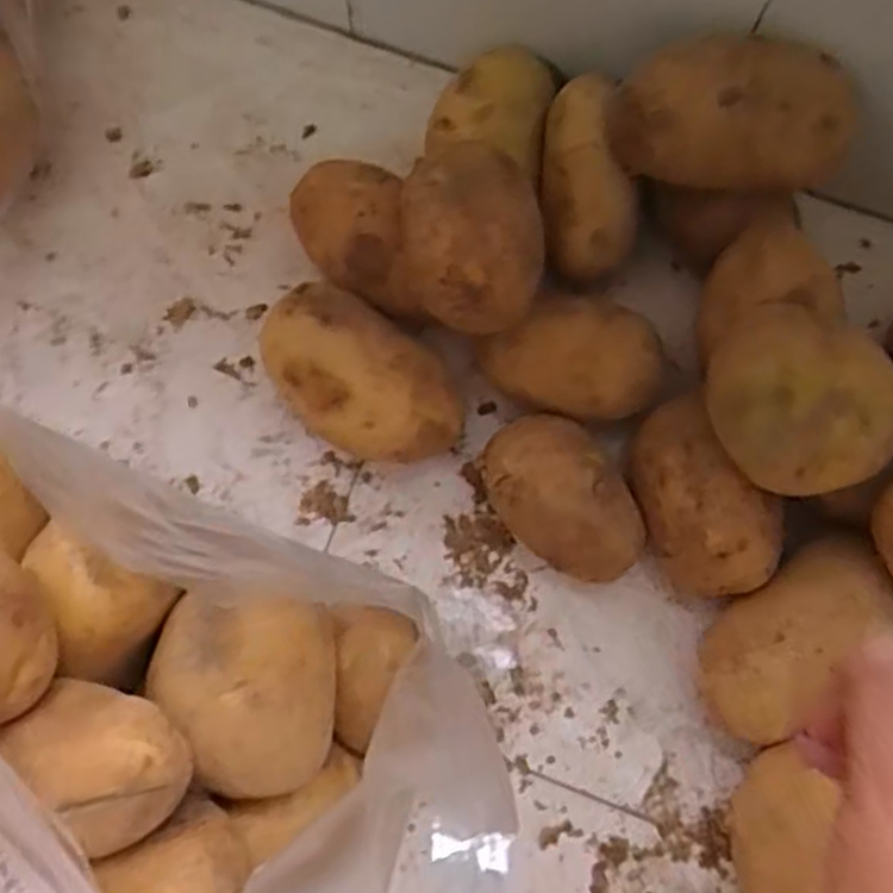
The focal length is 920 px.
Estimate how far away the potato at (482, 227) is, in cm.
51.0
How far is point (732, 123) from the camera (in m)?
0.475
